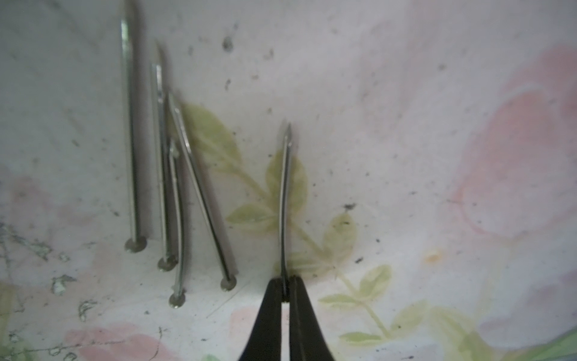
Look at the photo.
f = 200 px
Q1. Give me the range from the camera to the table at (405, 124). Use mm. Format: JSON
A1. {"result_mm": 61}

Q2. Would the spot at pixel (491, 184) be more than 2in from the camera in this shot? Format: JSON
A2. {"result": true}

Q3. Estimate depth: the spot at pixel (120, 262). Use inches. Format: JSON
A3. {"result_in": 3.4}

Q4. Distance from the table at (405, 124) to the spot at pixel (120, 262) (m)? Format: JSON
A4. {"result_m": 0.121}

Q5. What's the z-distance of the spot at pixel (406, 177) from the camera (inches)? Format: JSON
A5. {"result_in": 2.8}

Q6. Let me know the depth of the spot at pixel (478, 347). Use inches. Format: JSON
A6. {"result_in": 5.0}

